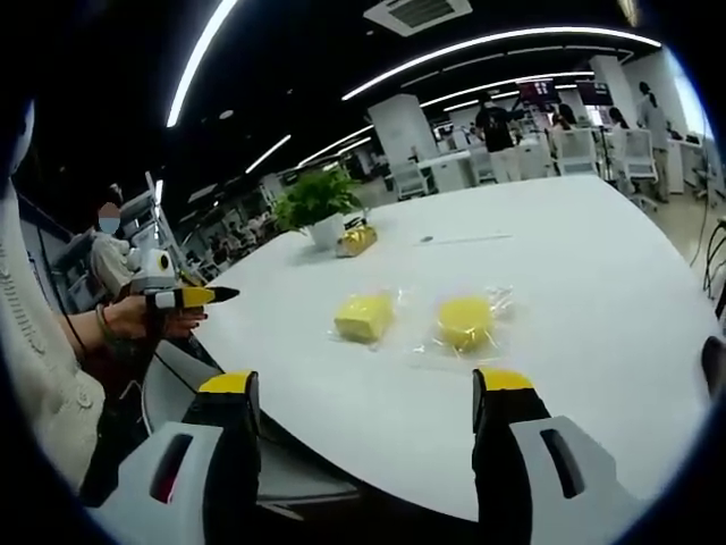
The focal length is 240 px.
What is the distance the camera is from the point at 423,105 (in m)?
4.477

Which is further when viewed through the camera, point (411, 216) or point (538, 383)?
point (411, 216)

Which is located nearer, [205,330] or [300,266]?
[205,330]

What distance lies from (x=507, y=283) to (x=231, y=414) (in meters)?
0.437

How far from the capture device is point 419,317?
1.326 ft

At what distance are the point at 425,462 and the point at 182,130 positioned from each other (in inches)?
184.29

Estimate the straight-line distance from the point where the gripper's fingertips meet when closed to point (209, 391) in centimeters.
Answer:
9.3

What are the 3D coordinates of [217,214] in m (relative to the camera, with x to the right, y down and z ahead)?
(-3.655, -1.369, 5.027)

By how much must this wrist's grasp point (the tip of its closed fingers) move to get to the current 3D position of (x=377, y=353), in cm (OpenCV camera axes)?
(0.9, 7.9, 23.7)

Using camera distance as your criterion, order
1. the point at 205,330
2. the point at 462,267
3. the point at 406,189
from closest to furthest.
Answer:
the point at 462,267, the point at 205,330, the point at 406,189

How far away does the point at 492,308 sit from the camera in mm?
342

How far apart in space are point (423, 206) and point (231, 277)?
1247mm

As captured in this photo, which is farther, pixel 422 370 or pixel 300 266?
pixel 300 266

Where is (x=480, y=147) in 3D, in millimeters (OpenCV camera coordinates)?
(1522, -1608, 2594)

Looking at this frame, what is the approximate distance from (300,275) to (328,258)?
0.419ft

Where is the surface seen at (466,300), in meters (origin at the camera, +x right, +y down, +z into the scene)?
(0.149, 0.045, 0.327)

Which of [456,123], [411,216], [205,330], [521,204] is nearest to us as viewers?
[521,204]

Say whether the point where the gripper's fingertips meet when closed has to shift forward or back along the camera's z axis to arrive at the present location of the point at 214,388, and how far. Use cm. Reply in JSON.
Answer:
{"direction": "back", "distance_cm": 4.7}

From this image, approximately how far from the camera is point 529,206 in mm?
627

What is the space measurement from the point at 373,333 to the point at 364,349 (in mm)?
31

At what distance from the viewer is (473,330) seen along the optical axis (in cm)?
28.3

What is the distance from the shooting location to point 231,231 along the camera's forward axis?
527.9 cm

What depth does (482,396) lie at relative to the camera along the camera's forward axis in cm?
7.7

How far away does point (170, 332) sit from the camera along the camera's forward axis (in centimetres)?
29.1

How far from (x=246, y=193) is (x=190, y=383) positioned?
5.935 metres

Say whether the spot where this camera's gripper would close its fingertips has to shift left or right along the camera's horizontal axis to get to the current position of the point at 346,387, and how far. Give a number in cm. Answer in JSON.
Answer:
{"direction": "left", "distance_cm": 3.8}

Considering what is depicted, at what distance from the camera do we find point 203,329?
0.766 metres
